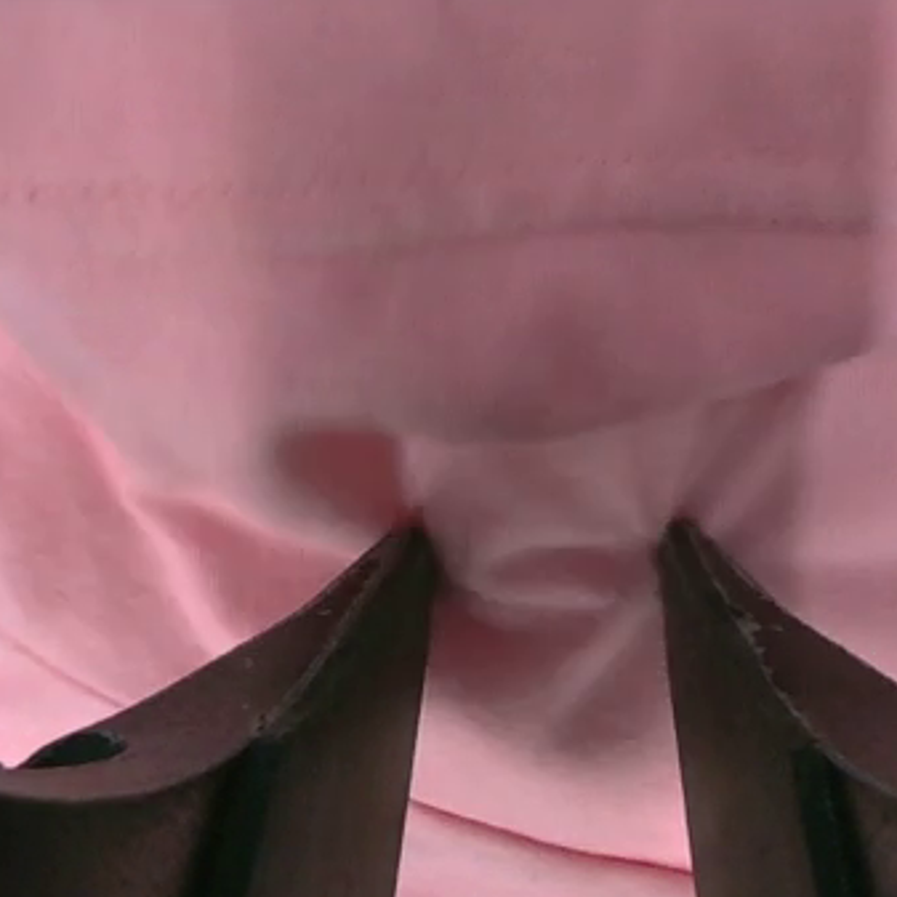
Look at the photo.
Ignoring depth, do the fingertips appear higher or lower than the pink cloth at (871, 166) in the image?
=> Lower
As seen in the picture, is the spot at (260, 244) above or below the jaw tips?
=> Above
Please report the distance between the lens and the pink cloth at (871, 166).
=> About 10.9 centimeters
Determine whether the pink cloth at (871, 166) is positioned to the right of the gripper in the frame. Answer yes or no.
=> Yes
